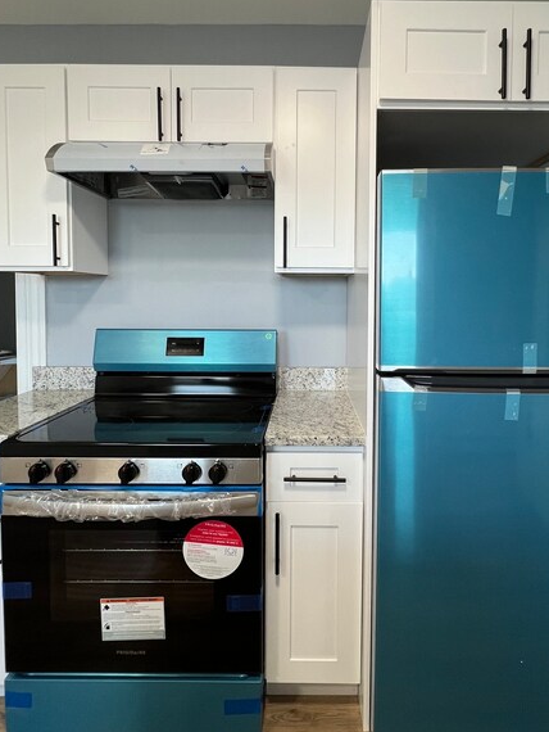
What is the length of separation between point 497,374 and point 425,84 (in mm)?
902

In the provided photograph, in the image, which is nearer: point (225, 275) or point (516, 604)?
point (516, 604)

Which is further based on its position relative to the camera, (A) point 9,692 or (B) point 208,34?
(B) point 208,34

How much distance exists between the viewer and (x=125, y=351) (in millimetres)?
2363

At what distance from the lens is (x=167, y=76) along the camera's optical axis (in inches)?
78.1

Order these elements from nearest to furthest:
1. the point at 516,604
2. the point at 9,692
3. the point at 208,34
the point at 516,604 < the point at 9,692 < the point at 208,34

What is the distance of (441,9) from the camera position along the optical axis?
4.65 feet

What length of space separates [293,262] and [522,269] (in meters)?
0.93

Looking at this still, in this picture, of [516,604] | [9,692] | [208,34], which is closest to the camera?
[516,604]

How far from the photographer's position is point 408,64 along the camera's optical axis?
4.77ft

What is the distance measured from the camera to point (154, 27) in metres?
2.33

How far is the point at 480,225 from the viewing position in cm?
140

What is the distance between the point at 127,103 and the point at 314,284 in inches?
43.3

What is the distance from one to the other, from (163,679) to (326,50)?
261 centimetres

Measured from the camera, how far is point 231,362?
91.2 inches

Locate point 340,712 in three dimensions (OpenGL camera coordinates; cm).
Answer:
(24, -121, -193)

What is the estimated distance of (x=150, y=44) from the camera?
2344 millimetres

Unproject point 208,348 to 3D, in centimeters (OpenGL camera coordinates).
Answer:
(-29, 9, -232)

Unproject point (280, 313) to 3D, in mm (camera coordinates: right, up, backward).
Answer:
(34, 258, -2460)

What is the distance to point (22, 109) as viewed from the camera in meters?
2.05

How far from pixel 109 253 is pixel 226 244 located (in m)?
0.56

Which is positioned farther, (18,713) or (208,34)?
(208,34)

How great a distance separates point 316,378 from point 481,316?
3.67 feet
